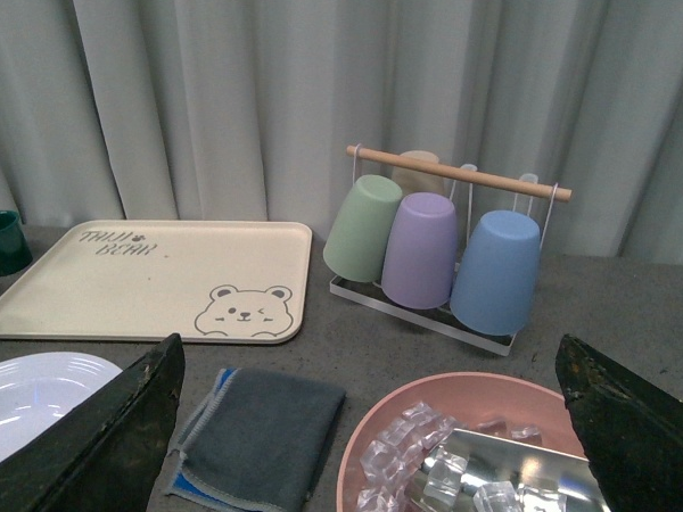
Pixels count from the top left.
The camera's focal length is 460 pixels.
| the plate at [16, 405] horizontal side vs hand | left |
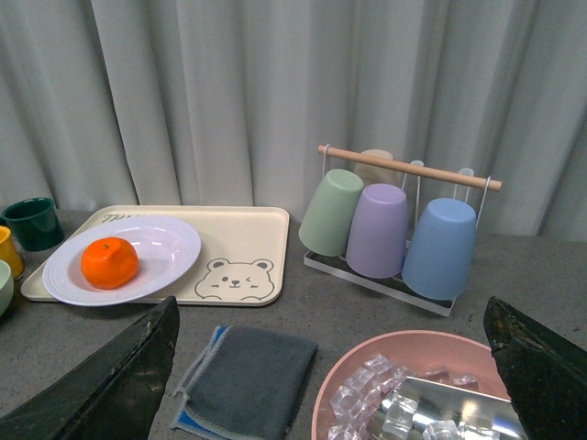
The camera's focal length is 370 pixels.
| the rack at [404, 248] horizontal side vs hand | right |
